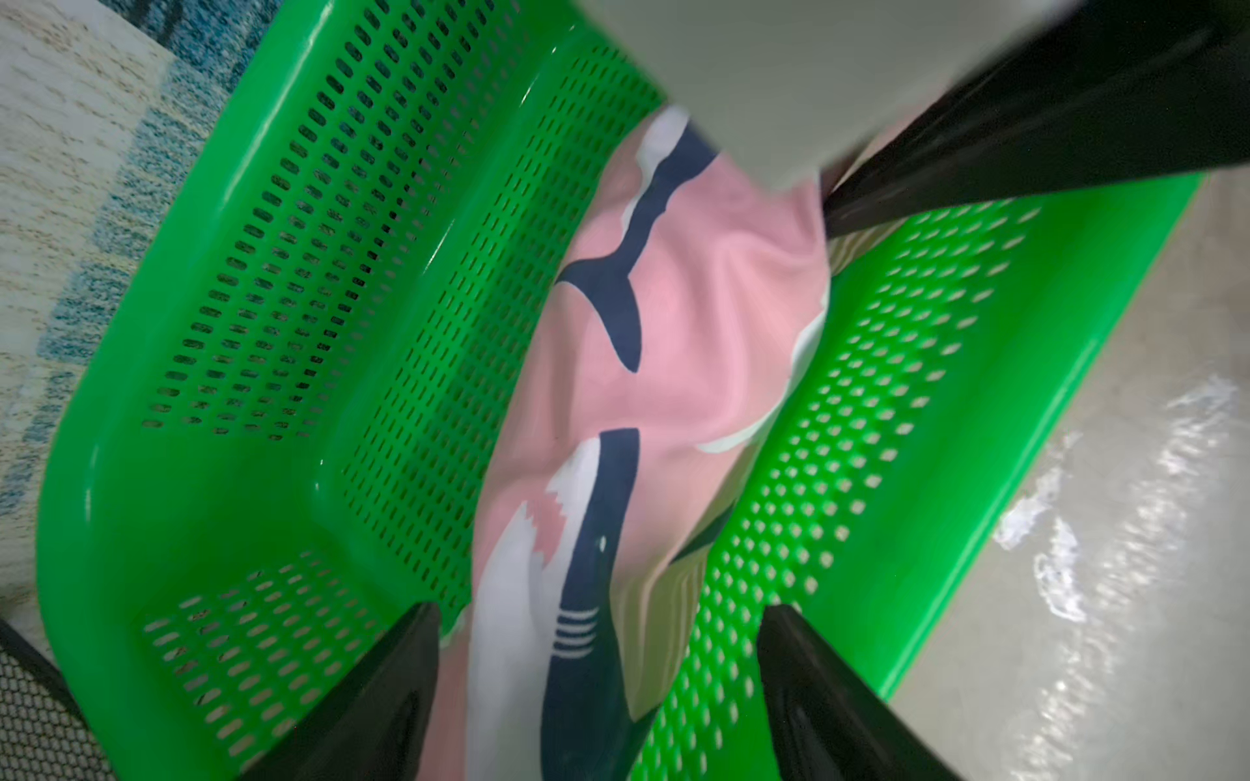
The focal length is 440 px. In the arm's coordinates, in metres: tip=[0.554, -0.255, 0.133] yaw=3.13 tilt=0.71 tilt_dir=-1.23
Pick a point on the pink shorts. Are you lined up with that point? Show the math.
Pink shorts: at (678, 325)
Spot straight below the gripper: (677, 548)
Offset right in the picture ≈ 0.016 m
Offset up in the picture ≈ 0.064 m
Picture right, in the arm's axes = (cos(yaw), sin(yaw)) = (cos(3.13), sin(3.13)) = (-1.000, 0.012)
Picture up, in the arm's axes = (-sin(yaw), cos(yaw)) = (-0.012, -1.000)
Move = offset right × picture right + offset up × picture up = 0.016 × (-1.000, 0.012) + 0.064 × (-0.012, -1.000) = (-0.017, -0.064) m
Target = tip + move = (0.554, -0.255) + (-0.017, -0.064) = (0.537, -0.319) m
Length of the move = √((-0.017)² + (-0.064)²) = 0.066 m
Lined up (within 0.02 m)? 0.066 ≥ 0.02, so no
